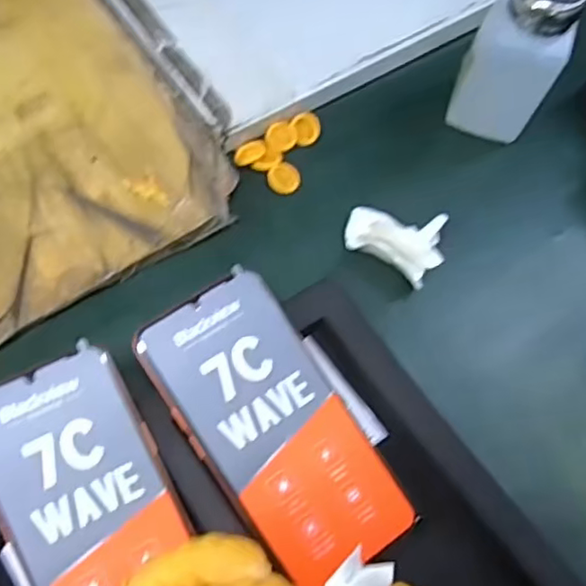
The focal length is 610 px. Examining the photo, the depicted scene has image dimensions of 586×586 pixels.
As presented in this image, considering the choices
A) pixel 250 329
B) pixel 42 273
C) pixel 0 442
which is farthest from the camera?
pixel 42 273

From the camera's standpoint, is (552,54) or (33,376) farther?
(552,54)

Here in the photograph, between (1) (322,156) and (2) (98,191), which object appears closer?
(2) (98,191)

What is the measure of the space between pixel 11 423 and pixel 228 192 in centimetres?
19.1

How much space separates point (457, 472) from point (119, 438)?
0.574 ft

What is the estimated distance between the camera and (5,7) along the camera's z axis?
0.440 meters

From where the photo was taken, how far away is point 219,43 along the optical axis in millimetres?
433

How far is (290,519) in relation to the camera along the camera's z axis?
0.298 meters

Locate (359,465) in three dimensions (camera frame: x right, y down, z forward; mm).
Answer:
(34, 90, 313)

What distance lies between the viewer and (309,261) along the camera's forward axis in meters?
0.392

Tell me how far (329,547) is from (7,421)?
0.552 feet

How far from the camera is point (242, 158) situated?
1.339 feet

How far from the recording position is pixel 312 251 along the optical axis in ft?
1.298

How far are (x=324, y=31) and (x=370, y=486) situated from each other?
317 mm

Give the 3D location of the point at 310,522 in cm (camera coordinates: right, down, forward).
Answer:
(0.8, 11.5, 30.0)

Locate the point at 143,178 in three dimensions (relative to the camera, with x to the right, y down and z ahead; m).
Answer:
(-0.096, -0.072, 0.387)

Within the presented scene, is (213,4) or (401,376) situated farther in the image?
(213,4)

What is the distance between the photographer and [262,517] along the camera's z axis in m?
0.295

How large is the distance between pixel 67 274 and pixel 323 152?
0.618 ft

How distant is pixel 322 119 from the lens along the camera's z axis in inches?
16.88

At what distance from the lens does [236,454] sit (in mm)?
300

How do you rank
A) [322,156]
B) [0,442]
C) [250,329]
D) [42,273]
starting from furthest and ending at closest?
[322,156]
[42,273]
[250,329]
[0,442]

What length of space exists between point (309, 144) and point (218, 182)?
0.244 ft
